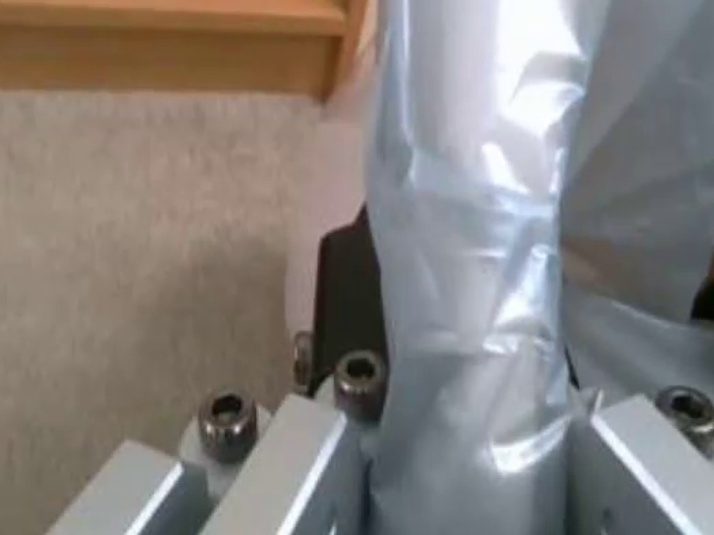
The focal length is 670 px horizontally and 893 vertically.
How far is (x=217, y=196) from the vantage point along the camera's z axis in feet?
1.49

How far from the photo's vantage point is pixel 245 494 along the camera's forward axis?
0.08 meters

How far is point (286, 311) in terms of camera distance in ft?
1.40

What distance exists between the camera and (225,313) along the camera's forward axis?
0.42m

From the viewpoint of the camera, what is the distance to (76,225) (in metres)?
0.42

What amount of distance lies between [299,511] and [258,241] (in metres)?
0.37

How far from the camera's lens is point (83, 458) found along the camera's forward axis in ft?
1.19

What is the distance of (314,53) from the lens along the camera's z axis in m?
0.48

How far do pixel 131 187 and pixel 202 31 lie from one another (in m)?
0.09

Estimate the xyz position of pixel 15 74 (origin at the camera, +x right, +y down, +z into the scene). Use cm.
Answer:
(-23.2, -9.9, 44.3)

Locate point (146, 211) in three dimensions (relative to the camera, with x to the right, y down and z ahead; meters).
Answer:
(-0.138, -0.028, 0.437)

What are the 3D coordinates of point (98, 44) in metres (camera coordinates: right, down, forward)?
(-0.174, -0.113, 0.441)

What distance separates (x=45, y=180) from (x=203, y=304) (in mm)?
123

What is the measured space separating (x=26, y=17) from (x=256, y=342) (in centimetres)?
20.9

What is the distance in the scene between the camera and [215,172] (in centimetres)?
46.2

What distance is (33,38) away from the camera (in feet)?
1.40
